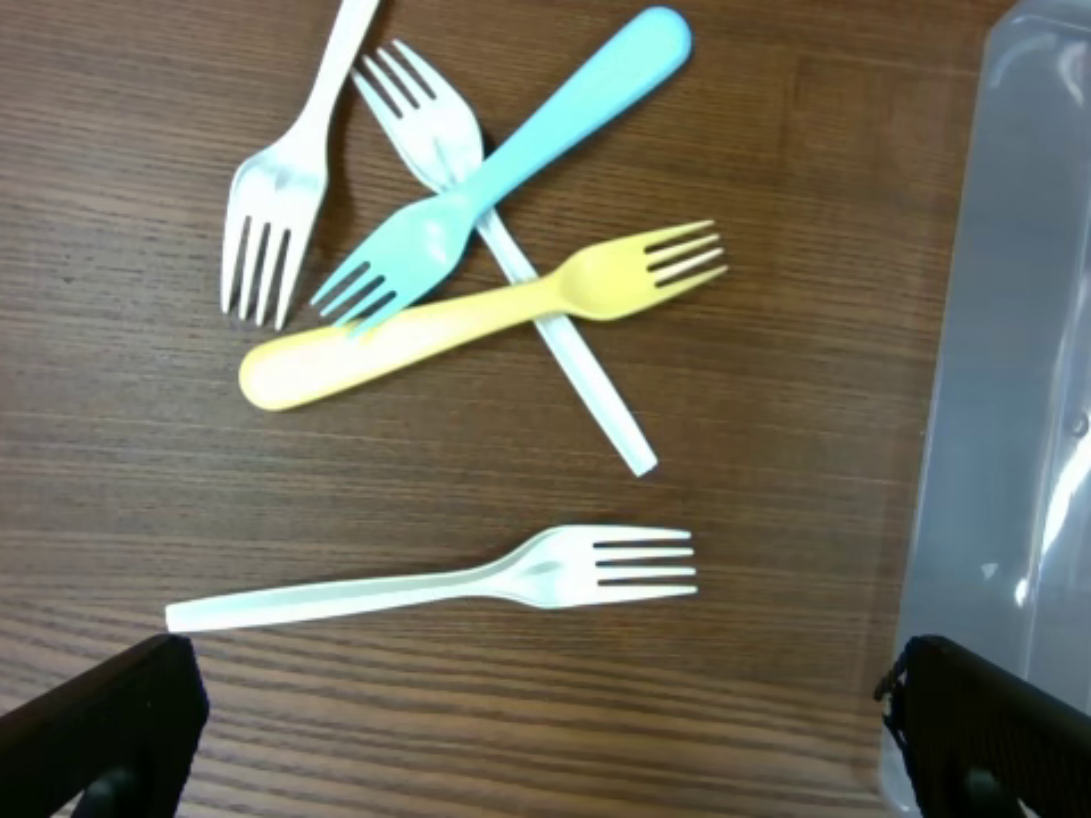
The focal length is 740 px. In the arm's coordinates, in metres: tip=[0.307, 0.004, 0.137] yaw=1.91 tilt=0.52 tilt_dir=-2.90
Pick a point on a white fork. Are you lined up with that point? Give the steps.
White fork: pixel (551, 576)
Going straight down, the gripper lands at: (525, 541)
Gap right in the picture: about 0.009 m
Gap up in the picture: about -0.011 m
Picture right, in the arm's axes = (cos(yaw), sin(yaw)) = (cos(1.91), sin(1.91)) = (-0.333, 0.943)
Picture up, in the arm's axes = (-sin(yaw), cos(yaw)) = (-0.943, -0.333)
Move = gap right * picture right + gap up * picture up = 0.009 * (-0.333, 0.943) + (-0.011) * (-0.943, -0.333) = (0.007, 0.012) m
Target = tip + move = (0.307, 0.004) + (0.007, 0.012) = (0.314, 0.016) m
Distance to move = sqrt(0.007^2 + 0.012^2) = 0.014 m
Lined up (within 0.02 m)? 0.014 < 0.02, so yes
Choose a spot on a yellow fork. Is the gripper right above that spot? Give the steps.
Yellow fork: pixel (603, 285)
Going straight down, the gripper lands at: (525, 541)
Gap right in the picture: about 0.024 m
Gap up in the picture: about 0.084 m
Picture right, in the arm's axes = (cos(yaw), sin(yaw)) = (cos(1.91), sin(1.91)) = (-0.333, 0.943)
Picture up, in the arm's axes = (-sin(yaw), cos(yaw)) = (-0.943, -0.333)
Move = gap right * picture right + gap up * picture up = 0.024 * (-0.333, 0.943) + 0.084 * (-0.943, -0.333) = (-0.087, -0.005) m
Target = tip + move = (0.307, 0.004) + (-0.087, -0.005) = (0.220, -0.001) m
Distance to move = sqrt((-0.087)^2 + (-0.005)^2) = 0.087 m
Lined up (within 0.02 m)? 0.087 >= 0.02, so no
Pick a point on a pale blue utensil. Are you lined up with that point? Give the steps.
Pale blue utensil: pixel (405, 260)
Going straight down, the gripper lands at: (525, 541)
Gap right in the picture: about -0.039 m
Gap up in the picture: about 0.089 m
Picture right, in the arm's axes = (cos(yaw), sin(yaw)) = (cos(1.91), sin(1.91)) = (-0.333, 0.943)
Picture up, in the arm's axes = (-sin(yaw), cos(yaw)) = (-0.943, -0.333)
Move = gap right * picture right + gap up * picture up = -0.039 * (-0.333, 0.943) + 0.089 * (-0.943, -0.333) = (-0.071, -0.066) m
Target = tip + move = (0.307, 0.004) + (-0.071, -0.066) = (0.236, -0.062) m
Distance to move = sqrt((-0.071)^2 + (-0.066)^2) = 0.097 m
Lined up (within 0.02 m)? 0.097 >= 0.02, so no
